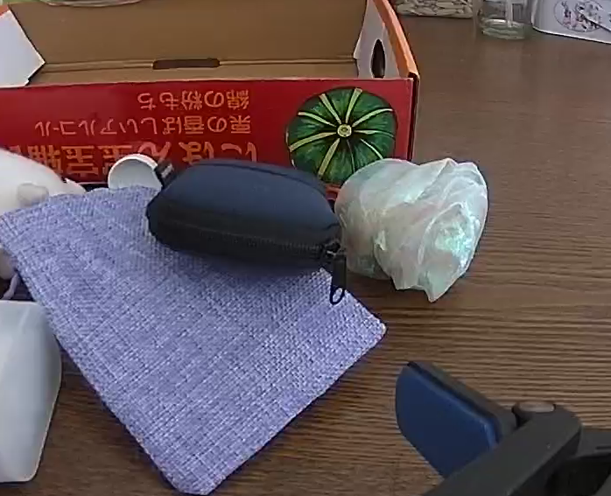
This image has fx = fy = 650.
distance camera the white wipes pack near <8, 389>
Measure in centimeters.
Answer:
I'd say 19.6 cm.
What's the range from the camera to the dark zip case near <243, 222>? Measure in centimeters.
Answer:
About 22.5 cm from the camera.
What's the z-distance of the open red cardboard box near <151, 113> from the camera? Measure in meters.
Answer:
Roughly 0.338 m from the viewpoint.
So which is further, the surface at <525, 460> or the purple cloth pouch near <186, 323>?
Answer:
The purple cloth pouch near <186, 323>, I'd say.
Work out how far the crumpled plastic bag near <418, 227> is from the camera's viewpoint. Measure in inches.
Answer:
Looks like 10.6 in.
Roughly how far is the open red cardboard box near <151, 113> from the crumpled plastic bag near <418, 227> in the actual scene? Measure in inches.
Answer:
Just about 6.3 in.
